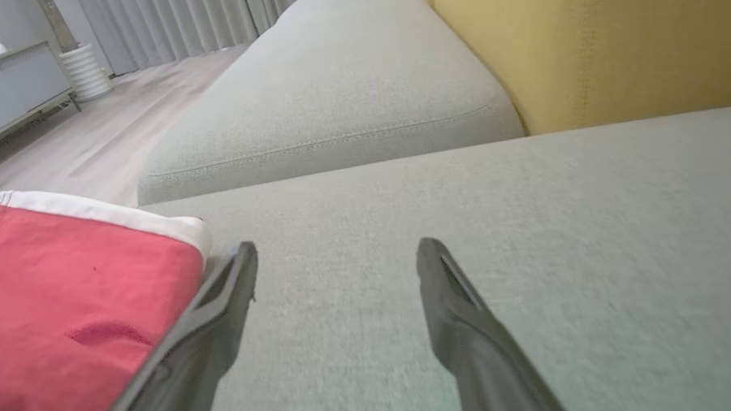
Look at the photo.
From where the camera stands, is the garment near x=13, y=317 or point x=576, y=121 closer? the garment near x=13, y=317
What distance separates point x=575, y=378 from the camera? 0.152 metres
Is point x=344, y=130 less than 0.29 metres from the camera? nope
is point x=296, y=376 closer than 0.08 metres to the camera nope
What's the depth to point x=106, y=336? 0.171 metres
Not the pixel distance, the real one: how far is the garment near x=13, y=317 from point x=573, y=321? 0.245 metres
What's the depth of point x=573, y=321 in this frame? 0.172 metres
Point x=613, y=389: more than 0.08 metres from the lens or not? yep
